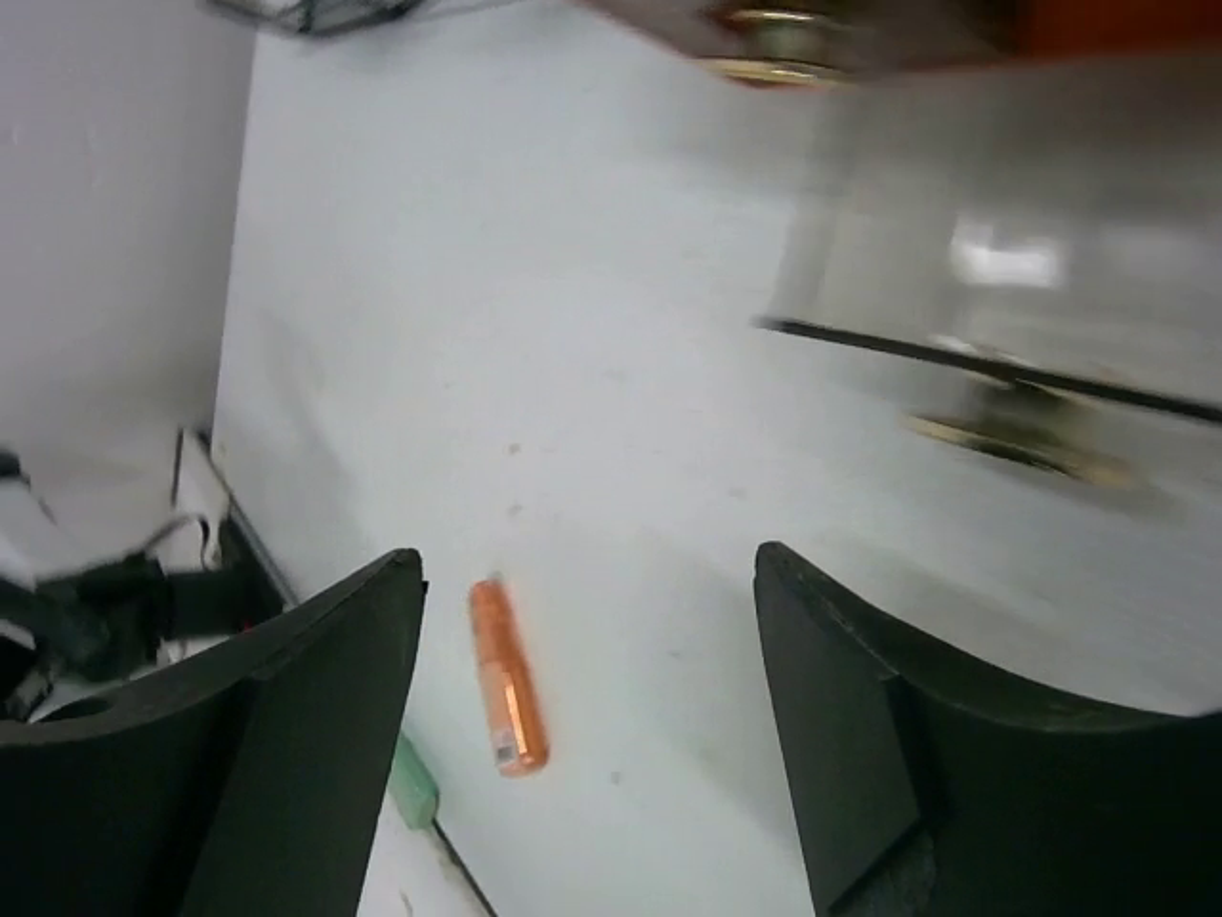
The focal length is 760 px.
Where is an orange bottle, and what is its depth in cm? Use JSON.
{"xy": [516, 721], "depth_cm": 31.6}
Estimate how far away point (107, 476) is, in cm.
83.6
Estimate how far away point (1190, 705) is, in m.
0.149
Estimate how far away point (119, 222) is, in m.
0.758
